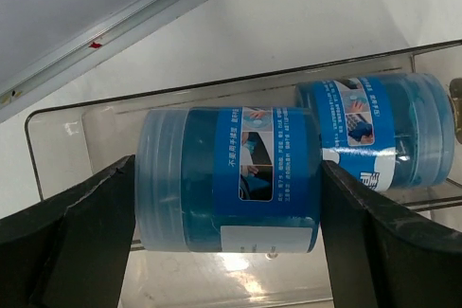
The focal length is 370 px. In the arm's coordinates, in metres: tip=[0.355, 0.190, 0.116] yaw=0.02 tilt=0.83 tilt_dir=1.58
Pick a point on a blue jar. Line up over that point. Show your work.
Blue jar: pixel (226, 179)
Going straight down, the gripper lands at: (229, 167)
Error right in the picture ~ 0.000 m
Error up in the picture ~ -0.001 m
Picture right, in the arm's axes = (cos(yaw), sin(yaw)) = (cos(0.02), sin(0.02)) = (1.000, 0.020)
Picture up, in the arm's axes = (-sin(yaw), cos(yaw)) = (-0.020, 1.000)
Move = error right * picture right + error up * picture up = 0.000 * (1.000, 0.020) + (-0.001) * (-0.020, 1.000) = (0.000, -0.001) m
Goal = tip + move = (0.355, 0.190) + (0.000, -0.001) = (0.355, 0.189) m
Length of the move = sqrt(0.000**2 + (-0.001)**2) = 0.001 m
Lined up to begin with (within 0.02 m)? 0.001 < 0.02, so yes
